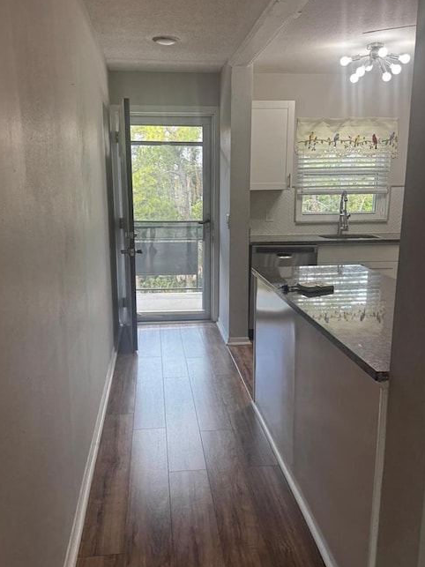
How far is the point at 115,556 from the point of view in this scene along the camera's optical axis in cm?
185

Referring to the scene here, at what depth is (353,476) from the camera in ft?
5.10

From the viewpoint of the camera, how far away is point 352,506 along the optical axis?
5.15 ft

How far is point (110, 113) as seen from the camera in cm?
432

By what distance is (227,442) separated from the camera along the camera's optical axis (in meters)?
2.68

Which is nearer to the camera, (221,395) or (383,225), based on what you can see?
(221,395)

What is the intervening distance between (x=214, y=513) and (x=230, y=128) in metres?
2.98

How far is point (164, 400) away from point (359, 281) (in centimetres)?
150

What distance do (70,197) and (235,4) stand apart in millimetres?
1520

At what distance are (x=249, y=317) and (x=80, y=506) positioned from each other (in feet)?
8.35

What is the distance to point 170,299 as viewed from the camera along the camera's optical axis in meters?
5.09

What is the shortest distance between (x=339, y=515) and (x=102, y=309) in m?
2.12

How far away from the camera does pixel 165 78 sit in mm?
4496

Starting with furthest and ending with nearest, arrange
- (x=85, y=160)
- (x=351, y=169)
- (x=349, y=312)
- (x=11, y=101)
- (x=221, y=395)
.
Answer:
(x=351, y=169)
(x=221, y=395)
(x=85, y=160)
(x=349, y=312)
(x=11, y=101)

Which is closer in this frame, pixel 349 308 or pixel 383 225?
pixel 349 308

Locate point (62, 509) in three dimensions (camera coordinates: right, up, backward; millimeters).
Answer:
(-528, -794, -1674)

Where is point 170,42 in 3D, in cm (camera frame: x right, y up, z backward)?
(-30, 170, -346)

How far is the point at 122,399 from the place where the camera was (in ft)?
10.6

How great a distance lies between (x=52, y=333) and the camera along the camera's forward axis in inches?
63.0

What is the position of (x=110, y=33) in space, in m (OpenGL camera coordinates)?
(-0.67, 1.66, -3.23)

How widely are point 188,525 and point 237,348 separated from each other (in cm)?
223

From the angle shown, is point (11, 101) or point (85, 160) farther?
point (85, 160)

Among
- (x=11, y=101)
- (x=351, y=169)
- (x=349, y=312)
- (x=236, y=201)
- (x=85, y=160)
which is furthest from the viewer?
(x=351, y=169)
